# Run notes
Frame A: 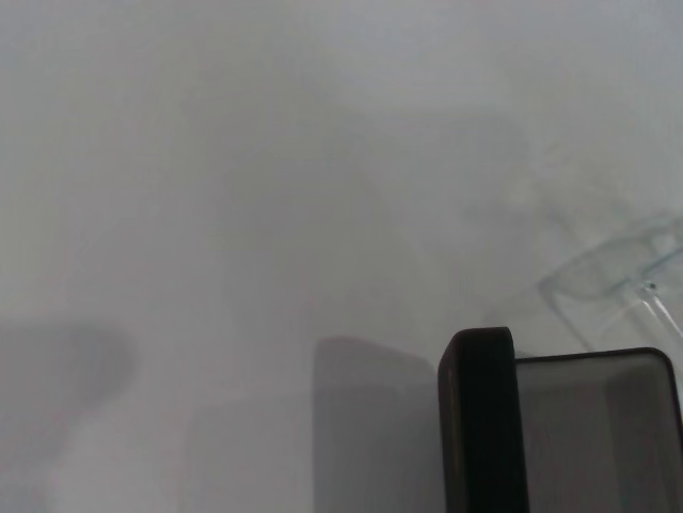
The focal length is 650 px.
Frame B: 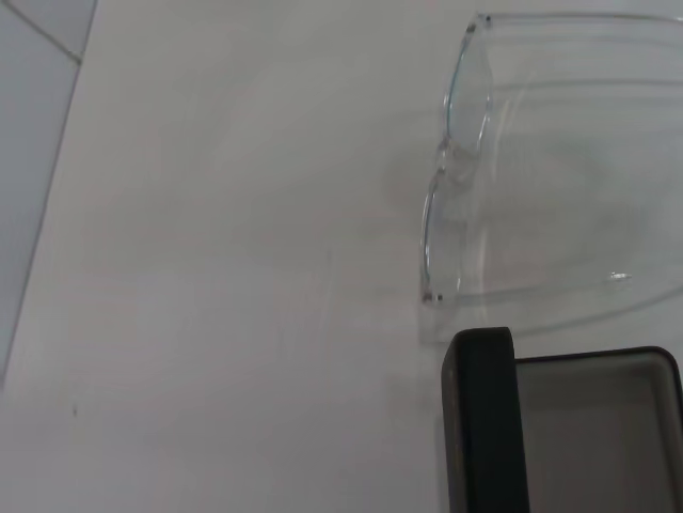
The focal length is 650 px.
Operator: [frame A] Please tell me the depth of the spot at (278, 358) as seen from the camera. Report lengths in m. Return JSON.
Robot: {"answer_m": 0.269}
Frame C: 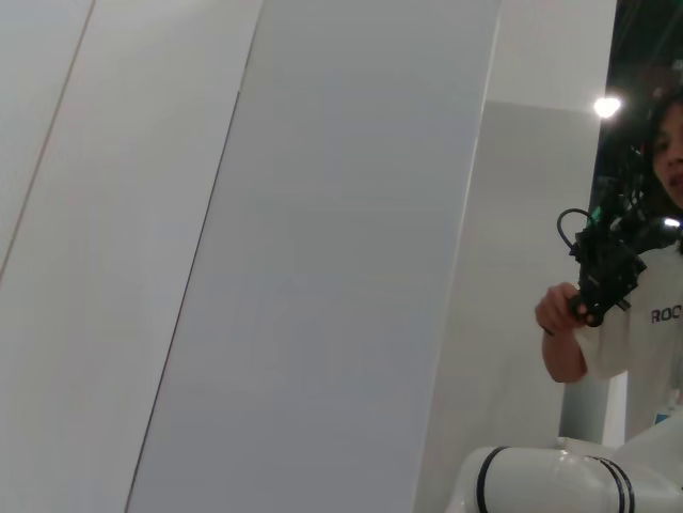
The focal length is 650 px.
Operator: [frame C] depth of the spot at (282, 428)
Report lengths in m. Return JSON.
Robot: {"answer_m": 0.968}
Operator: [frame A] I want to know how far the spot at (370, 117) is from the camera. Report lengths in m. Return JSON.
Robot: {"answer_m": 0.310}
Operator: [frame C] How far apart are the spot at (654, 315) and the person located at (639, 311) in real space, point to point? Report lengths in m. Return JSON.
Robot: {"answer_m": 0.029}
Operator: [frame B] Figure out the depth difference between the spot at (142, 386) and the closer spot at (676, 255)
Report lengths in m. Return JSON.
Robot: {"answer_m": 0.094}
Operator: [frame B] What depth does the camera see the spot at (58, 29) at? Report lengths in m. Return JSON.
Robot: {"answer_m": 0.503}
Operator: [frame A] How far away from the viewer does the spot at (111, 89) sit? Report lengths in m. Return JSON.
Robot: {"answer_m": 0.300}
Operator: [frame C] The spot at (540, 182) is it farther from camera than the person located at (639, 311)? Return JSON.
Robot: {"answer": true}
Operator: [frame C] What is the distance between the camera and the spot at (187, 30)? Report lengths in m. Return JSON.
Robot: {"answer_m": 0.893}
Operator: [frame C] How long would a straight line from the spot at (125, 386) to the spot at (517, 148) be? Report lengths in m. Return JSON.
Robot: {"answer_m": 1.552}
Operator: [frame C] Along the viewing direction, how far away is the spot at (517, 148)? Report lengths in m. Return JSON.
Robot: {"answer_m": 2.075}
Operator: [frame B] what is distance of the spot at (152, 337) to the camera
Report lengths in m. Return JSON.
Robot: {"answer_m": 0.438}
